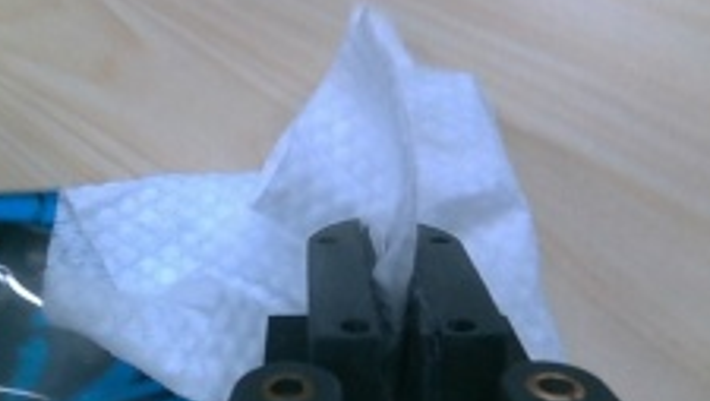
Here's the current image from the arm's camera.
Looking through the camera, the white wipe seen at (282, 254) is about 4.0 inches away.
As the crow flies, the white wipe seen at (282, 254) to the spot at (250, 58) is 4.5 inches.
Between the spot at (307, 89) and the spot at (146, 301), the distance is 4.1 inches.
